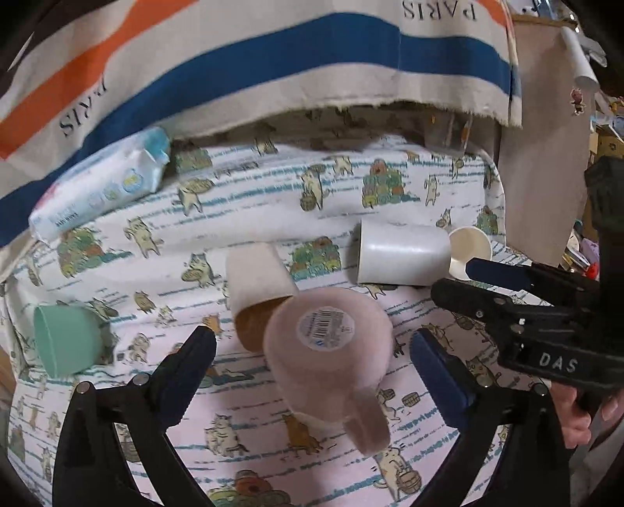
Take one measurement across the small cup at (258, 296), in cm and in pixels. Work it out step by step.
True size ≈ 6.3 cm
Edges: (229, 304), (296, 287)
Apparent size = √((296 - 229)² + (304 - 287)²) = 69 px
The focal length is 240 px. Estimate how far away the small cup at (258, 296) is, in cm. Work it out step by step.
Depth = focal length · true size / apparent size = 240 · 6.3 / 69 = 21.9 cm
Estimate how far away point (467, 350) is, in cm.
20.4
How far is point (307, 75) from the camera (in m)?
0.200
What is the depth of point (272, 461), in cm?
13.6
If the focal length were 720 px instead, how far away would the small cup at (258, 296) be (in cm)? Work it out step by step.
Depth = focal length · true size / apparent size = 720 · 6.3 / 69 = 65.7 cm
